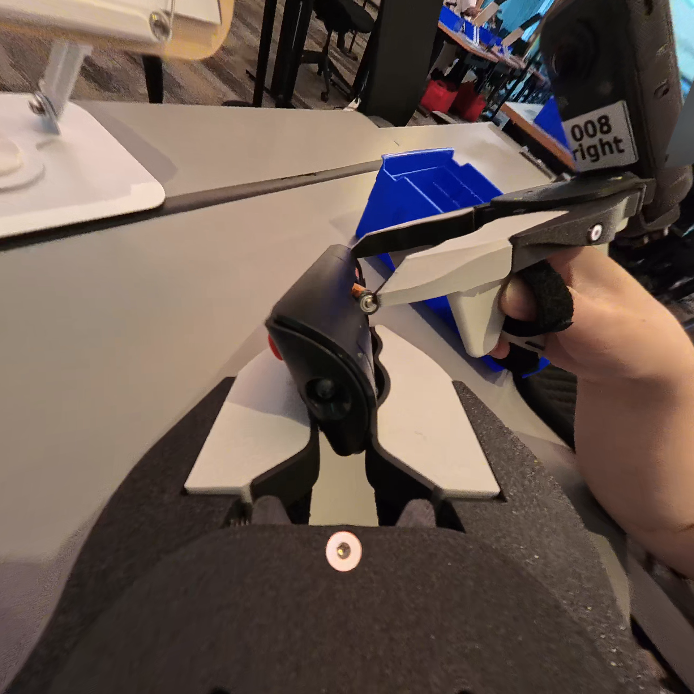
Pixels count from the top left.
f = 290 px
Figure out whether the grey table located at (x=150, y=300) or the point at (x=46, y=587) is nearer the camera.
The point at (x=46, y=587) is closer to the camera.
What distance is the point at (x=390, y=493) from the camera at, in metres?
Somewhere near 0.073 metres.
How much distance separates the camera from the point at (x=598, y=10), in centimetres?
I'd estimate 12.1 centimetres.
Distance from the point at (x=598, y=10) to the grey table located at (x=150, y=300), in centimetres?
approx 30.3 centimetres
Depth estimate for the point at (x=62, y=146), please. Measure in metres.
Its depth is about 0.269 metres.
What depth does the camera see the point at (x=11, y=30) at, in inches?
5.8 inches or so.
